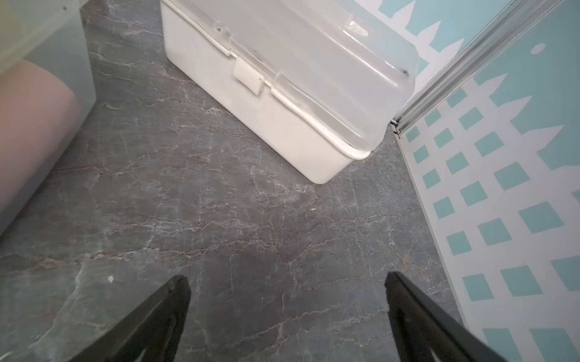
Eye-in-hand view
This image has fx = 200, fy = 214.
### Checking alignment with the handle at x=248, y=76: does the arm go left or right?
Should be left.

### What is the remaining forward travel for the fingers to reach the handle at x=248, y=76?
0.152 m or so.

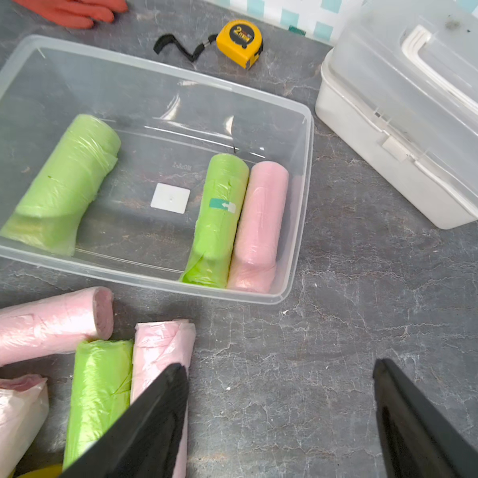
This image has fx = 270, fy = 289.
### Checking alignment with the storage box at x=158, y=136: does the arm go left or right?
Should be left.

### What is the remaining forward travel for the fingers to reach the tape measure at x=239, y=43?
0.396 m or so.

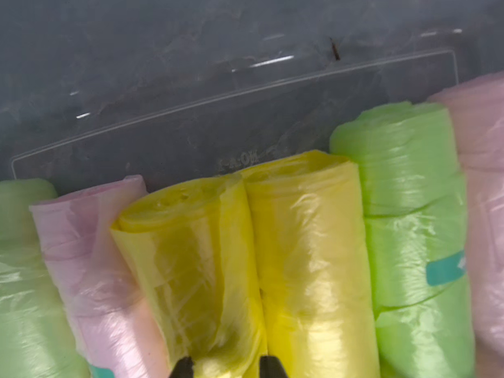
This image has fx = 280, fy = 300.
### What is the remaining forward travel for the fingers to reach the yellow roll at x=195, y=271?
0.017 m or so.

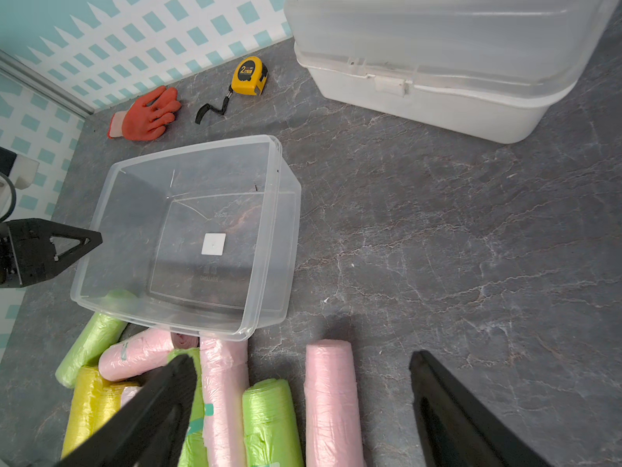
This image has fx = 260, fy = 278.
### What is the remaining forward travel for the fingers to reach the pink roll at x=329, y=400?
0.082 m or so.

